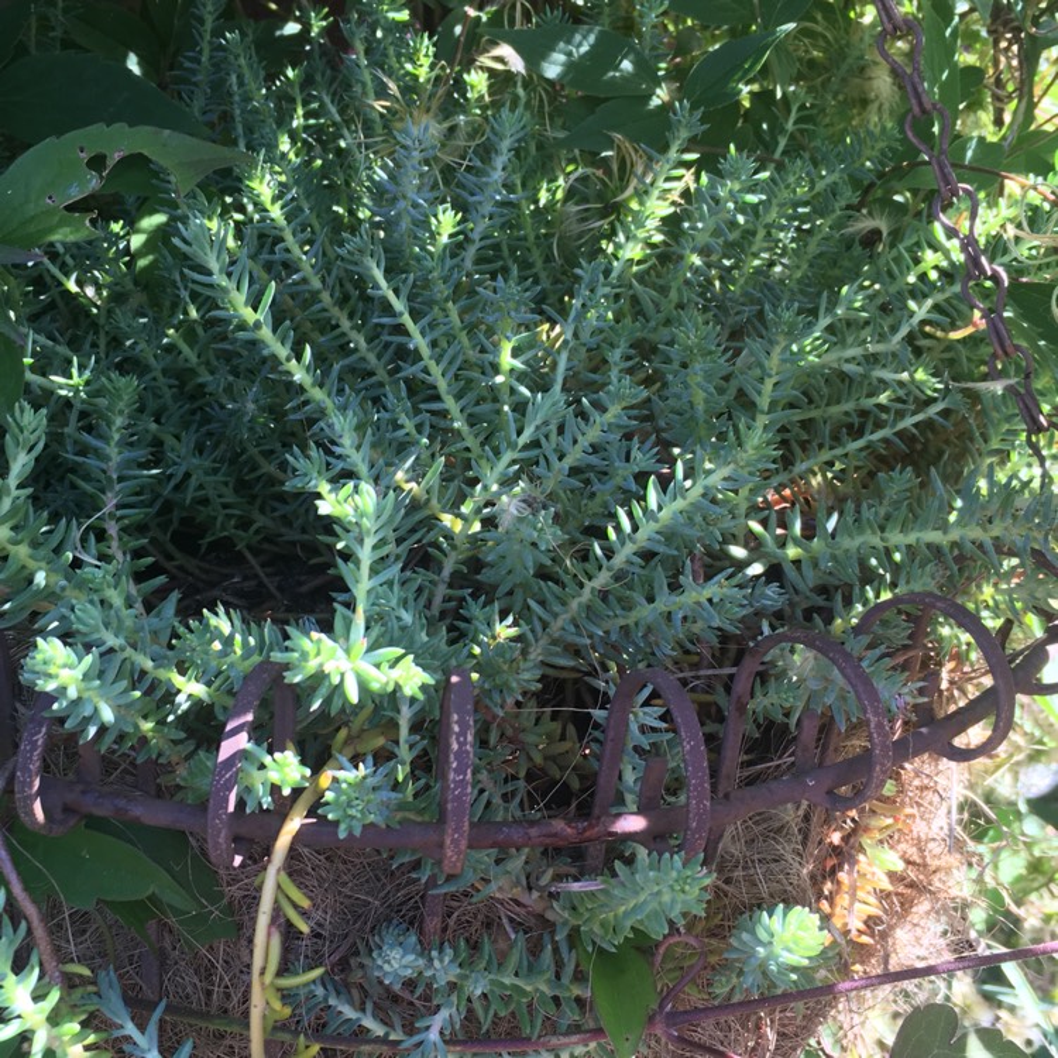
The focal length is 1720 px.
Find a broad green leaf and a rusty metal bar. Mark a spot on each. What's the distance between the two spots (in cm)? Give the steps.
Broad green leaf: at (90, 868), depth: about 68.1 cm
Rusty metal bar: at (686, 746), depth: about 62.8 cm
Offset in the image plane: about 23.7 cm
Depth offset = 68.1 - 62.8 = 5.3 cm
Distance = sqrt(offset in the image plane^2 + depth offset^2) = sqrt(23.7^2 + 5.3^2) = 24.3 cm
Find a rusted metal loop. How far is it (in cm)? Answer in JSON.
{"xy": [456, 769], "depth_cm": 60.5}
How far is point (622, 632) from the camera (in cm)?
72.5
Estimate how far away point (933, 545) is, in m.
0.744
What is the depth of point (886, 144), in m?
0.820
